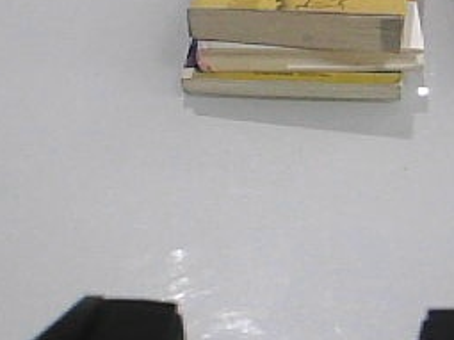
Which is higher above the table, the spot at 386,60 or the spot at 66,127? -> The spot at 386,60
